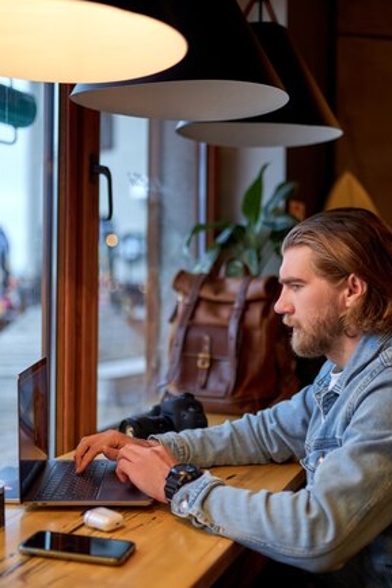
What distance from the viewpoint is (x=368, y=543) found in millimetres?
1261

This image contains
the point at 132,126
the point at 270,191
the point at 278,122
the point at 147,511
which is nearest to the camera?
the point at 147,511

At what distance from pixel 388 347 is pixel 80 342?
106 centimetres

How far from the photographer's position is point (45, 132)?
83.9 inches

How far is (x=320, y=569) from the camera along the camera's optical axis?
1201 millimetres

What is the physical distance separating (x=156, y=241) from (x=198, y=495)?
1.73m

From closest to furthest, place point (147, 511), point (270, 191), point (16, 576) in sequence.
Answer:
point (16, 576)
point (147, 511)
point (270, 191)

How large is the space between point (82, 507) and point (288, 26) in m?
2.49

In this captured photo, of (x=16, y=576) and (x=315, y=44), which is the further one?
(x=315, y=44)

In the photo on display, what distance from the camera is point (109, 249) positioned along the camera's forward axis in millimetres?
2528

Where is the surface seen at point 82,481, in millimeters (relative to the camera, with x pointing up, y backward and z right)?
(-408, -1589, -248)

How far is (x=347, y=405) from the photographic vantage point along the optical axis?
142 cm

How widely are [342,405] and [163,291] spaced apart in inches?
65.6

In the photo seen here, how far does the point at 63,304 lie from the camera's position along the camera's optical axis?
2.17 m

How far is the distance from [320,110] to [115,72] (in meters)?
0.73

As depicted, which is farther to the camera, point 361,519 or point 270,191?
point 270,191

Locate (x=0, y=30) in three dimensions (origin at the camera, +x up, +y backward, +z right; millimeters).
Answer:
(462, -1295, -342)

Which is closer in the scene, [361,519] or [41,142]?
[361,519]

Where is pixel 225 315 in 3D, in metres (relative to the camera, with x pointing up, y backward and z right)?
(-0.07, -2.50, 0.10)

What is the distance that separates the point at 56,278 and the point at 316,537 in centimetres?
123

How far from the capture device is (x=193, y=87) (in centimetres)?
164

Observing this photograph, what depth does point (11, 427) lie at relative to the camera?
225 centimetres

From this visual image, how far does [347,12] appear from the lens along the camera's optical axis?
376 centimetres
